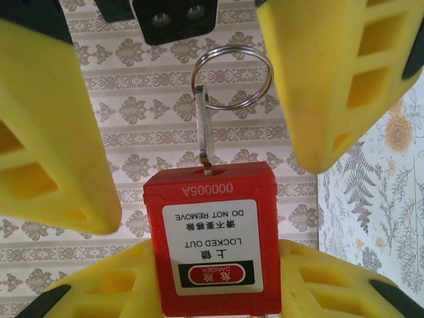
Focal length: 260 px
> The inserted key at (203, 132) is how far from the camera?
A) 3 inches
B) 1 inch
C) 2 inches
A)
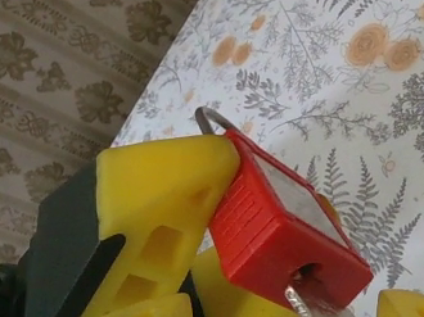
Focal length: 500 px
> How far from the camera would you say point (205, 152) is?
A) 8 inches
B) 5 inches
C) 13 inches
B)
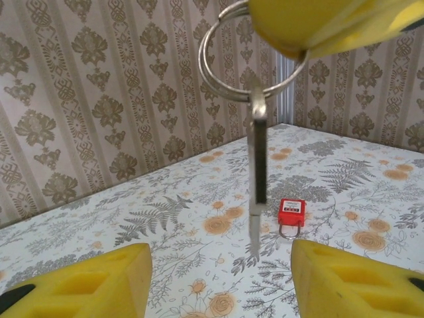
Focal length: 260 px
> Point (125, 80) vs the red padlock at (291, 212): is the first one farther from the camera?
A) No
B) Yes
B)
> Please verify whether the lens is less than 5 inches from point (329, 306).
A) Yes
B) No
A)
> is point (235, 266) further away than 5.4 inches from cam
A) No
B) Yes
B)
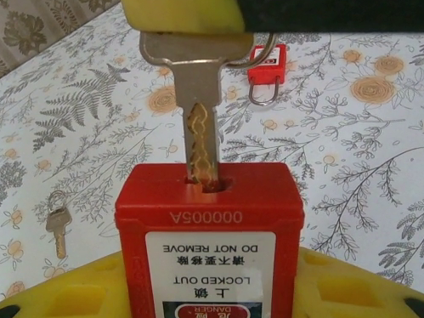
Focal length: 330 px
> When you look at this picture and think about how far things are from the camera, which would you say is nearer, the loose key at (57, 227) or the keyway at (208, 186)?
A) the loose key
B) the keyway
B)
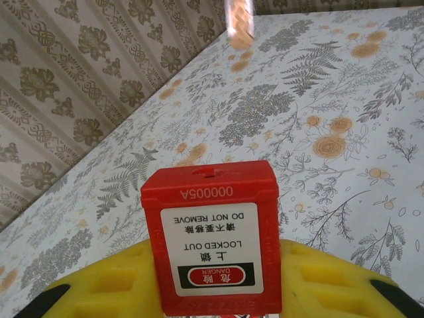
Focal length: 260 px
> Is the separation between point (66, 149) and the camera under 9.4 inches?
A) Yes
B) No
B)
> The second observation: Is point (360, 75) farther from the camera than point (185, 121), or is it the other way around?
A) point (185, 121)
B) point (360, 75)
A)
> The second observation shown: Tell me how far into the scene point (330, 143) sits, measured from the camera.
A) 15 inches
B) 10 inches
A)
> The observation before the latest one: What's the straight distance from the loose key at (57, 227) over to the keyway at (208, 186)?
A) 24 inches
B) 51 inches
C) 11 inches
C)
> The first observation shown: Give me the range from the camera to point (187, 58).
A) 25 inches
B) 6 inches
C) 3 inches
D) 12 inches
A)
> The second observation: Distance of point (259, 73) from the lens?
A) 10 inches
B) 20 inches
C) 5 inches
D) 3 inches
B)
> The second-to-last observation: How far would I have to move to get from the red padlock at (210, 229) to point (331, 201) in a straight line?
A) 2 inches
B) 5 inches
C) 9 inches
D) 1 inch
C)
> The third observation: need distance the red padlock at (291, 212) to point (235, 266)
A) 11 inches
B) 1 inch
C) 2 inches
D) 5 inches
D)
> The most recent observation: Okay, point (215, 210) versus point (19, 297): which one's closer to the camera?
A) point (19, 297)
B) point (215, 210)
B)
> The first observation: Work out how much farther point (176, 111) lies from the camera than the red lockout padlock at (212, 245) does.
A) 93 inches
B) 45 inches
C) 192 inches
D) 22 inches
D)
